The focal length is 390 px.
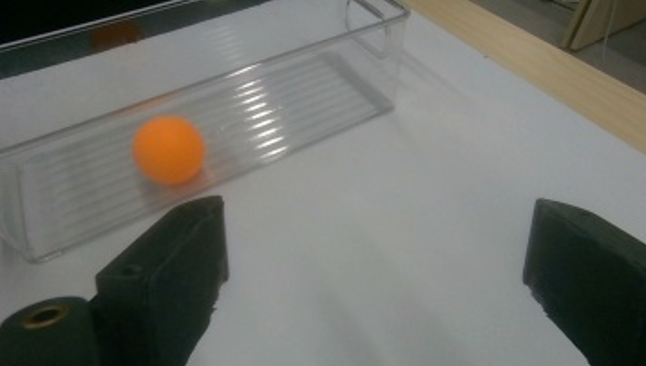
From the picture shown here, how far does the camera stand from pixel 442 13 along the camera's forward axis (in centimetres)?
42.4

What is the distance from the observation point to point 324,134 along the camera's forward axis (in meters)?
0.277

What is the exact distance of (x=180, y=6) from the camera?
0.858ft

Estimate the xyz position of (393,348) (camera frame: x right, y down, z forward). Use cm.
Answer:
(3.3, 7.8, 18.3)

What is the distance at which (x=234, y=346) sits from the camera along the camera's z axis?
187mm

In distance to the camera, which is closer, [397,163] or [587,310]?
[587,310]

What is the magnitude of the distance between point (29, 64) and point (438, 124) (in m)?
0.262

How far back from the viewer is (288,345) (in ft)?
0.612

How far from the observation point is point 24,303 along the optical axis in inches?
8.12

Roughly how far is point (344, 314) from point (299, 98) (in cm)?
13.0

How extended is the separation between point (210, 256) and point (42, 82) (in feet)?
0.812

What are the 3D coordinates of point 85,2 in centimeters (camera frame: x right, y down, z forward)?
(-52.6, -40.1, 90.0)

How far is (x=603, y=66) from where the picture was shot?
4.739 ft

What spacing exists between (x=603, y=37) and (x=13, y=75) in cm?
190.2

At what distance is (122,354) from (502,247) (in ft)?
0.675

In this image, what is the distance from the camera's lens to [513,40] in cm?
38.6

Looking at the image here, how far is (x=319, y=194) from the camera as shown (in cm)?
24.4

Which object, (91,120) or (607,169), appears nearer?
(91,120)

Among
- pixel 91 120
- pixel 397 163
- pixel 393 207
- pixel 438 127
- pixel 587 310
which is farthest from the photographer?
pixel 438 127

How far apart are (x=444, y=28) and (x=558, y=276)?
0.377 m

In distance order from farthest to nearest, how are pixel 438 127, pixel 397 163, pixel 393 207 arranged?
pixel 438 127
pixel 397 163
pixel 393 207

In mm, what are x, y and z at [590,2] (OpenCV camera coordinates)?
(967, -650, 1378)

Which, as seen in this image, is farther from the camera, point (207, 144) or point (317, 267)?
point (207, 144)
